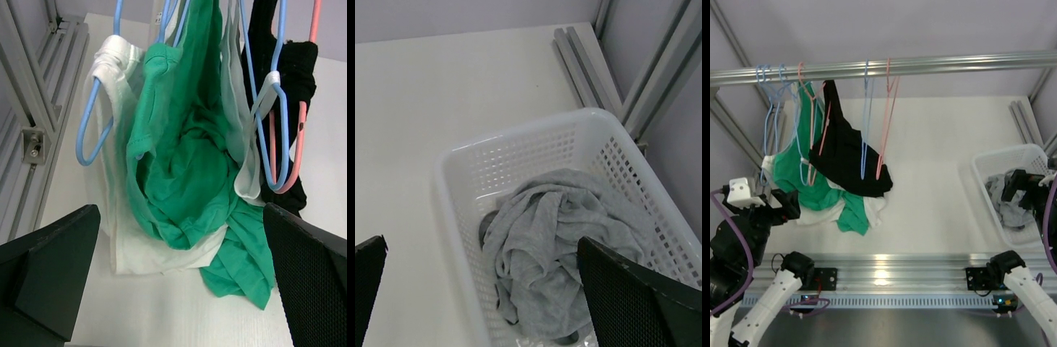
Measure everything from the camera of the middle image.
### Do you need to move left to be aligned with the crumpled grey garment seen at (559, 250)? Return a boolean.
False

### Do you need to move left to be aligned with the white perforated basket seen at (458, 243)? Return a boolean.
True

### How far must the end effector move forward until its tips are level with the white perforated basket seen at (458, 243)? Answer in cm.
Around 11.4 cm forward.

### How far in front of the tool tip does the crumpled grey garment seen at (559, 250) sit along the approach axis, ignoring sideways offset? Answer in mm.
96 mm from the fingertips.

